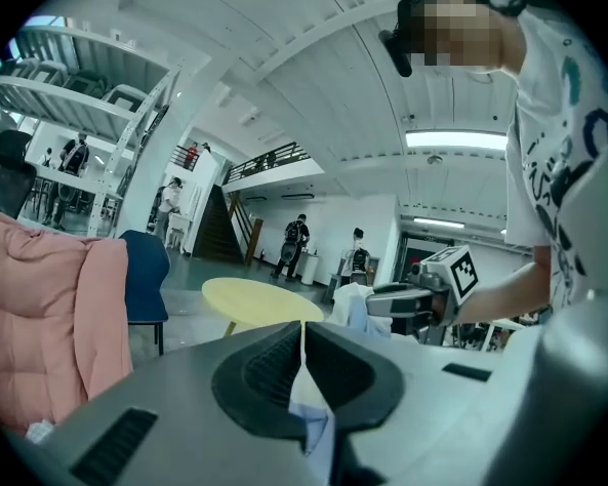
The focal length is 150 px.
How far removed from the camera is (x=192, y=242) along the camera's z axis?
283.2 cm

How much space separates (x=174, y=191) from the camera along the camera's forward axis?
8.778 ft

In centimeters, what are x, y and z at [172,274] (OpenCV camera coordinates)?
(-169.1, 39.8, 161.6)

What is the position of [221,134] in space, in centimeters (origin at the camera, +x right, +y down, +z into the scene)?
(-377.4, -505.8, 585.4)

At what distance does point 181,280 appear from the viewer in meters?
1.556

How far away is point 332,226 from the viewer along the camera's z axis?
4.008 meters

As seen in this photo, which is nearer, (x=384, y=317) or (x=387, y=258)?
(x=384, y=317)

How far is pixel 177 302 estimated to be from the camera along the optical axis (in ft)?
4.093

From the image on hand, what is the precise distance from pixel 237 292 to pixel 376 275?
3101 millimetres

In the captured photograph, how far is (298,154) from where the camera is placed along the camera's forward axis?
154.37 inches

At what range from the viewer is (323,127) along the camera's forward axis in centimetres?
205.7

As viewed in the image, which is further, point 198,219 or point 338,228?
point 338,228

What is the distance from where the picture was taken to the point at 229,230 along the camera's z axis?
14.936 ft

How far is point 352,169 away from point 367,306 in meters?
2.943

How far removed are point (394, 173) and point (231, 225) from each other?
4.667 meters

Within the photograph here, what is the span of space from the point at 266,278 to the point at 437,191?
4.068 metres

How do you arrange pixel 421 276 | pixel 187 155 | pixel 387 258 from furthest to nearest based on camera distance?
pixel 187 155
pixel 387 258
pixel 421 276

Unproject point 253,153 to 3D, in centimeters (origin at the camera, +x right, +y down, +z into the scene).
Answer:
(-258.8, -468.4, 721.0)

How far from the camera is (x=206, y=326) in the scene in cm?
130.3

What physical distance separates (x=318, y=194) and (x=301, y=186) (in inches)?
21.92

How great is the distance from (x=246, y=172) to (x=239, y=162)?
110.51 inches

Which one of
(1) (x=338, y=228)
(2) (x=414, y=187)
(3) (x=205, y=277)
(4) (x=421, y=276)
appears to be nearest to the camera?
(4) (x=421, y=276)

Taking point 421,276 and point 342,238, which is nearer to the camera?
point 421,276
